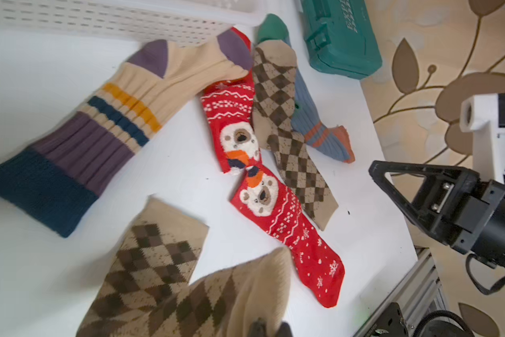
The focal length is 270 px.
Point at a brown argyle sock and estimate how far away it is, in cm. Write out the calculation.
Position in the image: (275, 62)
Edges: (261, 43), (310, 218)
Apparent size = √((310 − 261)² + (218 − 43)²) = 182 px
Real size ≈ 27.1 cm
Depth = focal length × real size / apparent size = 270 × 27.1 / 182 = 40.2 cm
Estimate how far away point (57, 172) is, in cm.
23.7
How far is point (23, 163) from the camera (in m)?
0.225
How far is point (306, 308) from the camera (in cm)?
38.7
